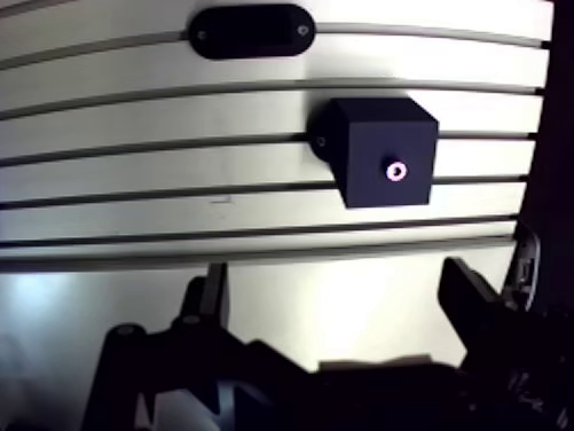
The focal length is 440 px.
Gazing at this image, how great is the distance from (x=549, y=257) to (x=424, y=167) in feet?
6.150

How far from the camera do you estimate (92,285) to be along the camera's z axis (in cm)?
45.2

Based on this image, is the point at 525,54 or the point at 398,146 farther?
the point at 525,54

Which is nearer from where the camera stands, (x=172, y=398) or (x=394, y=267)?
(x=394, y=267)

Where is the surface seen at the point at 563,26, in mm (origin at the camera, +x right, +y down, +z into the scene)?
(1026, -688, 1275)

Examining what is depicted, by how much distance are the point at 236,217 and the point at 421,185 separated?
0.602ft

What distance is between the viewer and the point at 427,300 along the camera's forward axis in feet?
1.666

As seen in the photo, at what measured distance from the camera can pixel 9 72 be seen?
0.335m

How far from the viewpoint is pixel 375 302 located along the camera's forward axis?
0.501m

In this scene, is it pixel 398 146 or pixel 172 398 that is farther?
pixel 172 398

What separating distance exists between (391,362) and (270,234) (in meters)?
0.260

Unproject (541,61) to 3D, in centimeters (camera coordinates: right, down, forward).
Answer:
(26.1, -15.6, 37.4)

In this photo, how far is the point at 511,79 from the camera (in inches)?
15.08

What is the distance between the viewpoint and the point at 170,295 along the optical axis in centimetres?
46.8

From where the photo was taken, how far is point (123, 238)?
0.444 metres

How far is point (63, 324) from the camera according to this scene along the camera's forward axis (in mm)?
480

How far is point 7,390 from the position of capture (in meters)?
0.544

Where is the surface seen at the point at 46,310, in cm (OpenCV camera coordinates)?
(-29.0, 11.5, 46.6)

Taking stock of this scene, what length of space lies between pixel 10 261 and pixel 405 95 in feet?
1.525

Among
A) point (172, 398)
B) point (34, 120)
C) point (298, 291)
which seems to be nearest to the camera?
point (34, 120)

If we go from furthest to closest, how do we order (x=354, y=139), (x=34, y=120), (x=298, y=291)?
(x=298, y=291) → (x=34, y=120) → (x=354, y=139)

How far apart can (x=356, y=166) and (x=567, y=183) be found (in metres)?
1.737

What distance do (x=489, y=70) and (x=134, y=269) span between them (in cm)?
41.5
